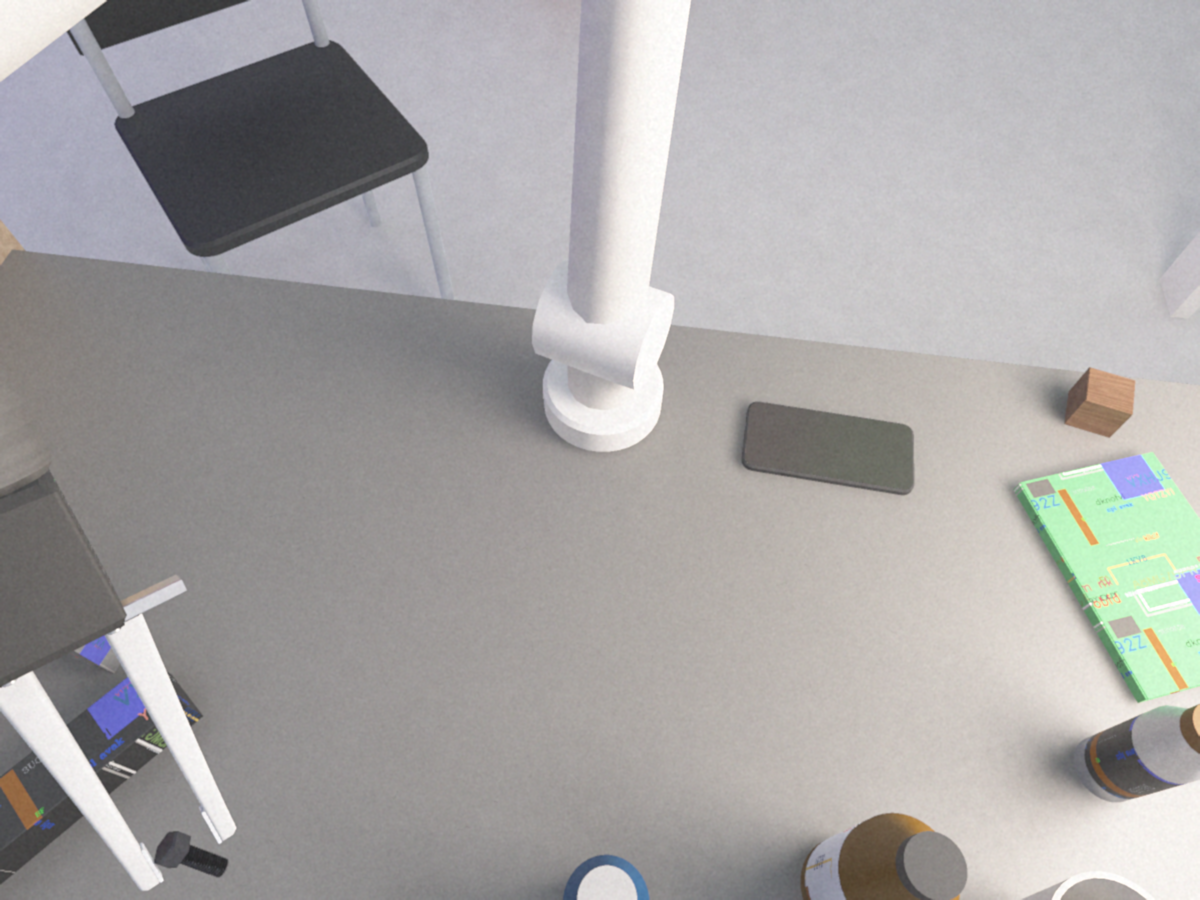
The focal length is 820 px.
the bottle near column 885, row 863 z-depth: 41.5 cm
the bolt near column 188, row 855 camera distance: 34.1 cm
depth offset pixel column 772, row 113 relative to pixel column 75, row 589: 192.2 cm
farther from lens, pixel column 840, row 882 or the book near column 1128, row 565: the book near column 1128, row 565
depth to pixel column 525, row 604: 63.2 cm
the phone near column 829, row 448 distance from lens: 69.7 cm
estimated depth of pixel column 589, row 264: 56.1 cm
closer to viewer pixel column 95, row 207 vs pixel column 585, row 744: pixel column 585, row 744
